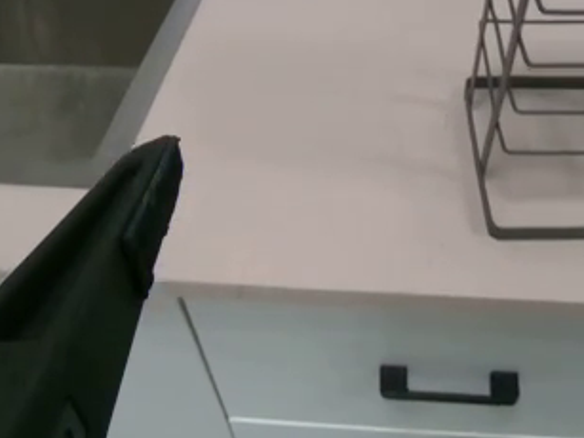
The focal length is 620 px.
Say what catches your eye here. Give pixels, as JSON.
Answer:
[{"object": "drawer fronts", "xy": [400, 410]}]

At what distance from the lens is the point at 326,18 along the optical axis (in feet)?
1.79

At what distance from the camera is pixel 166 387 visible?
1.679 ft

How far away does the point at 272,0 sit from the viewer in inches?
22.44

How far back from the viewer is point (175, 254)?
1.270ft

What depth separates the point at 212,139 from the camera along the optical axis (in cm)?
45.1

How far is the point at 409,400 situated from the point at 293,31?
31.5 cm

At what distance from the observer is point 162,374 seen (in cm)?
49.5

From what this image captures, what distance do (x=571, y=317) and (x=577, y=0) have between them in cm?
35.1

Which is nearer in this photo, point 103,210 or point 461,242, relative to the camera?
point 103,210

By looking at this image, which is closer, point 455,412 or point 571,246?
point 571,246

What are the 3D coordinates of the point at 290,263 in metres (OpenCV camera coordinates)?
(0.000, 0.026, 0.374)

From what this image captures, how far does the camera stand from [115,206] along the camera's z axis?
111mm

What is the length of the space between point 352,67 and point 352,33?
0.05 metres

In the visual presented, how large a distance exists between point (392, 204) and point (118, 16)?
48.7cm

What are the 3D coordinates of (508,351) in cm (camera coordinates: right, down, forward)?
(15.0, 9.1, 41.8)

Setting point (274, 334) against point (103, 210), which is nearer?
point (103, 210)

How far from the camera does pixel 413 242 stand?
0.38m
